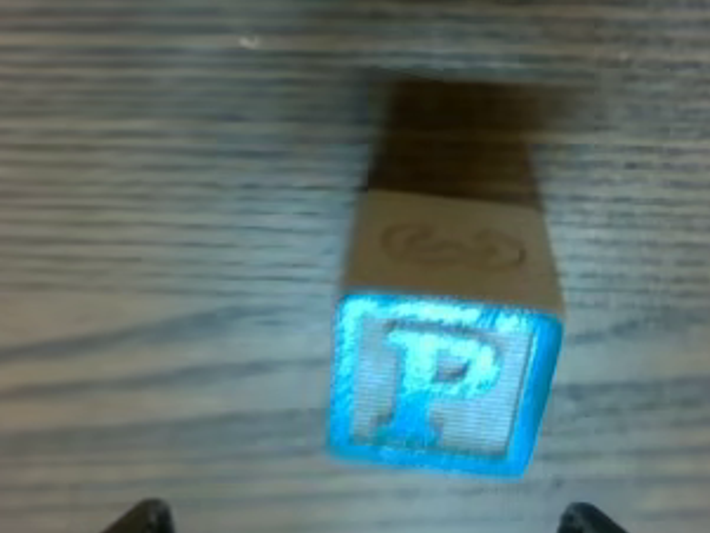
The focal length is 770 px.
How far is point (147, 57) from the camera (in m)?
0.115
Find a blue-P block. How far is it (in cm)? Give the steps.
Pixel: (444, 364)
Edges: (333, 373), (547, 394)
Apparent size = sqrt((547 - 333)^2 + (394 - 373)^2) = 215 px
True size ≈ 2.8 cm
Distance = focal length * true size / apparent size = 770 * 2.8 / 215 = 10.0 cm
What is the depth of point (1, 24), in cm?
11.5
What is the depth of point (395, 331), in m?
0.098
